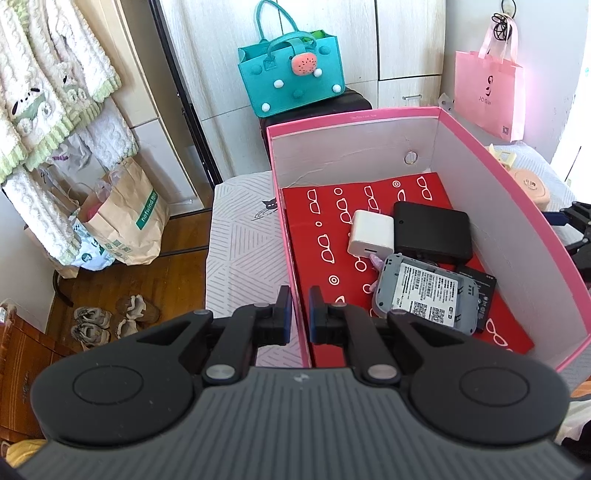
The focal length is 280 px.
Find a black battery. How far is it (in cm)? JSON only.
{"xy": [481, 291], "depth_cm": 21.9}
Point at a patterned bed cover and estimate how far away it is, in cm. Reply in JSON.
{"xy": [240, 240], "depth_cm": 30.7}
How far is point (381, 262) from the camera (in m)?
0.25
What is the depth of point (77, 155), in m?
0.87
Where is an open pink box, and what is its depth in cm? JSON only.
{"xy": [354, 116], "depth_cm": 27.0}
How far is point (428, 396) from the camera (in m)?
0.05
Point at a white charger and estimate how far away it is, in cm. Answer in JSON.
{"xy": [370, 234], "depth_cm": 25.0}
